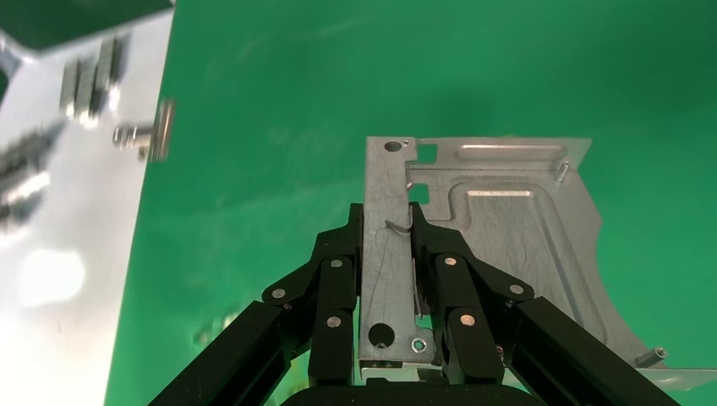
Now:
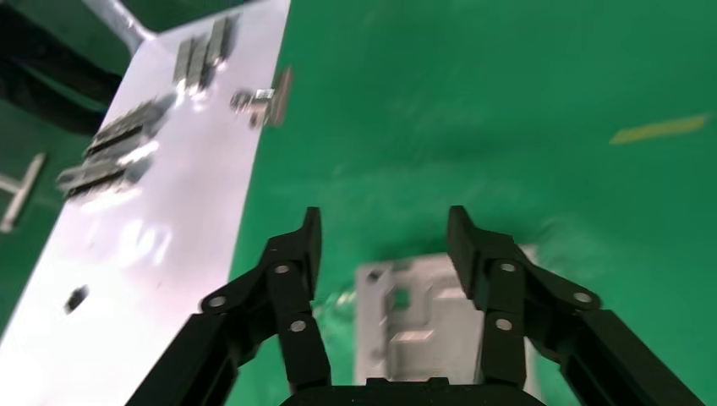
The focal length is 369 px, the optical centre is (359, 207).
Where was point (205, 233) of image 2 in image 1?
[106, 268]
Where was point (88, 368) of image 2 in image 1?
out of view
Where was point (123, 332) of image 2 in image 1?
[20, 386]
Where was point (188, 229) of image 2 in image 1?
[89, 266]
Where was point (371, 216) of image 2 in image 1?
[251, 244]
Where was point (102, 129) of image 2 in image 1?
out of view
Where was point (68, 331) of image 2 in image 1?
out of view
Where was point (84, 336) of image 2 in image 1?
out of view
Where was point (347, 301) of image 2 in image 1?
hidden
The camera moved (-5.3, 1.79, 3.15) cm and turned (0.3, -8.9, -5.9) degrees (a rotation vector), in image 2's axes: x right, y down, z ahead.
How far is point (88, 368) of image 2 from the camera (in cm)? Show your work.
Same point in image 1: out of view, so can't triangulate
Depth by eye ≈ 48.3 cm
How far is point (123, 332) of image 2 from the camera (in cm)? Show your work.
Same point in image 1: (20, 386)
Lens distortion: small
Corrected for the turn = (20, 386) rotated by (-0.3, 8.9, 5.9) degrees = (99, 338)
Parallax in x = 99 - 123 = -24 px
Pixels from centre = 99 - 359 = -260 px
Depth = (focal length * move right - pixels from centre * move ahead) / parallax = (369 * (-5.3) - (-260) * 3.15) / (-24) = (-1955.7 - (-819)) / (-24) = -1136.7 / (-24) = 47.4 cm
